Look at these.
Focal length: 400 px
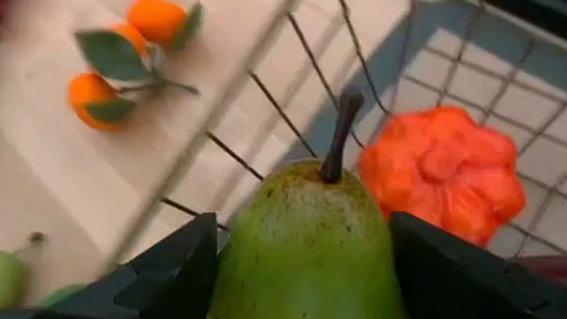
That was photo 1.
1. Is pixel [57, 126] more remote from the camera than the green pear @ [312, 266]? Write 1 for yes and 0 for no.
1
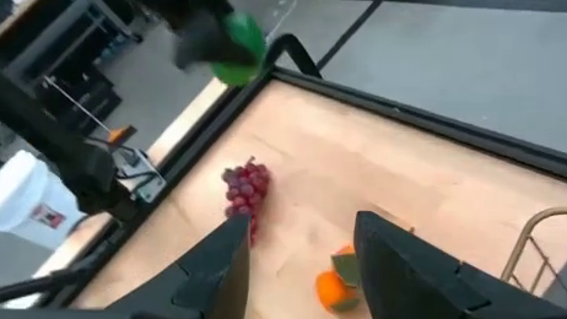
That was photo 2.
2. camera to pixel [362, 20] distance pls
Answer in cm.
221.2
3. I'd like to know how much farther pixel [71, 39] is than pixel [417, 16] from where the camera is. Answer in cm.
176.2
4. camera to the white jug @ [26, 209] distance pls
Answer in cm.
202.3
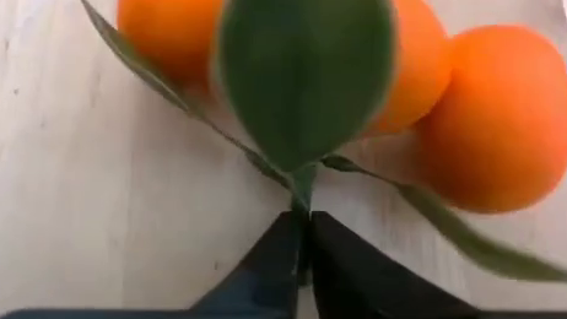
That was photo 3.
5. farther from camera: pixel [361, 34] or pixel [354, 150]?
pixel [354, 150]
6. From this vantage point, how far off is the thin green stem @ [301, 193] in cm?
10.1
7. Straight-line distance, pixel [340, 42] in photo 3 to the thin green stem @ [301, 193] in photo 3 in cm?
4.1
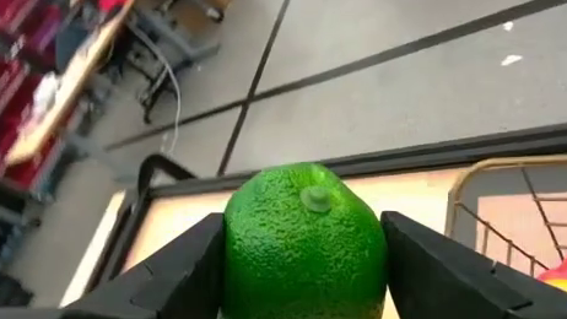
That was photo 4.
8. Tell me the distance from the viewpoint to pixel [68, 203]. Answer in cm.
370.4
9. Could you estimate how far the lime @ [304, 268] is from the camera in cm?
8.9
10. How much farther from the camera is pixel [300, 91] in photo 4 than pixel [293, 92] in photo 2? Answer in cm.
145.4
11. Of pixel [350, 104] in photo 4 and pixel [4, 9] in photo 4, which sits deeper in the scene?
pixel [4, 9] in photo 4
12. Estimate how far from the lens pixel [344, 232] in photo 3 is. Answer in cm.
9.1
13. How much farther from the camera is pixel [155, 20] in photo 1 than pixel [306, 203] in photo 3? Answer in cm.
17.5
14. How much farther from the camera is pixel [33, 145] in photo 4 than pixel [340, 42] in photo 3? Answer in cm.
218.4
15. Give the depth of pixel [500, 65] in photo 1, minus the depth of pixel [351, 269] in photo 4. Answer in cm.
16.4
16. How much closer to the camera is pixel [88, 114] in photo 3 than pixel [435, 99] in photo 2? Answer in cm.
151.2
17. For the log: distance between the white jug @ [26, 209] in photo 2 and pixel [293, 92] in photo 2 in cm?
195.4
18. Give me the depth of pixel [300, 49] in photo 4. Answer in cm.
239.0
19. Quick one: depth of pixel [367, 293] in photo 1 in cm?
8.3
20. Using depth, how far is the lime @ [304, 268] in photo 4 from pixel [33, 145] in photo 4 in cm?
263.0
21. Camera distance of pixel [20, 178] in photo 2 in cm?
198.5
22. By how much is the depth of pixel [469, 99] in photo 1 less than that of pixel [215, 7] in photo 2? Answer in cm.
21.7
